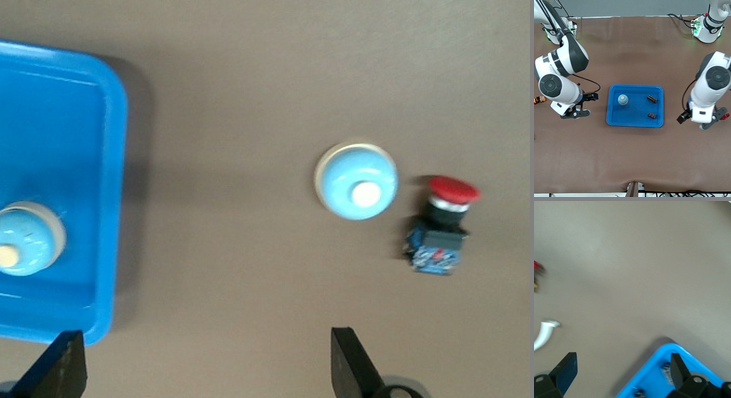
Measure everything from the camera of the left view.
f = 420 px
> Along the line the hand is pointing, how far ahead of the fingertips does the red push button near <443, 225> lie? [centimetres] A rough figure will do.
18
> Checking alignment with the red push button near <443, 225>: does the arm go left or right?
right
